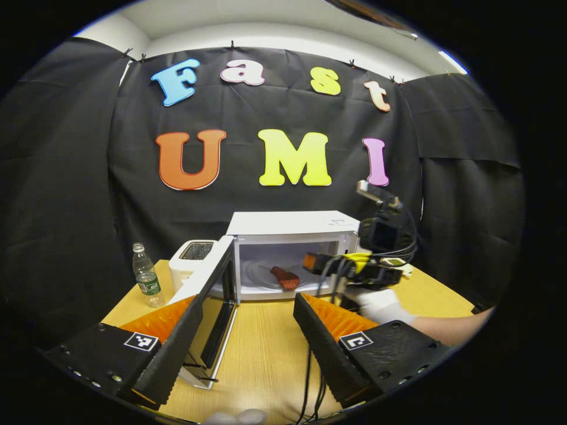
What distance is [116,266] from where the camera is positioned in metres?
0.560

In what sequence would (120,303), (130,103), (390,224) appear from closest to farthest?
(390,224)
(120,303)
(130,103)

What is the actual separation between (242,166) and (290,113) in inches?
15.10

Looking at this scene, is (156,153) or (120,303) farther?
(156,153)

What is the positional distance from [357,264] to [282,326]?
277 mm

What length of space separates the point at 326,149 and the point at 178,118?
0.703 m

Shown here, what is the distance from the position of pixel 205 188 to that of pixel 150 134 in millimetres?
389

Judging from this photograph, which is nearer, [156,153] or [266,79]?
[156,153]

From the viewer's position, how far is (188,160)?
2.253ft

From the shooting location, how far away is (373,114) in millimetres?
880

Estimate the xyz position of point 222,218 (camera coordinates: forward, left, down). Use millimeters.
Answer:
(750, 252, 26)

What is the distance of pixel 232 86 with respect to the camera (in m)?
0.683

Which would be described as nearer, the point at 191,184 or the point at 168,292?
the point at 168,292

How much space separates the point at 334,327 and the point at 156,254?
34.36 inches

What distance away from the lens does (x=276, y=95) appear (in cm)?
74.9

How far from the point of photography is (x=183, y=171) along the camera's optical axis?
0.686 metres

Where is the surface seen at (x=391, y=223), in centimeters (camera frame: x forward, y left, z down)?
(26.9, -17.6, 1.8)

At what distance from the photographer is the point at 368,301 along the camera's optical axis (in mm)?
246

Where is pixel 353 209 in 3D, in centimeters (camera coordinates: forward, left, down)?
(90.9, -35.5, -1.9)

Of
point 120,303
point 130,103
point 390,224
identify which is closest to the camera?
point 390,224

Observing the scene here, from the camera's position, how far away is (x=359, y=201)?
91.2cm

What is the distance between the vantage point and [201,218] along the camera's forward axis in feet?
2.377

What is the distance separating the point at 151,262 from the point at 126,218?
0.452 metres
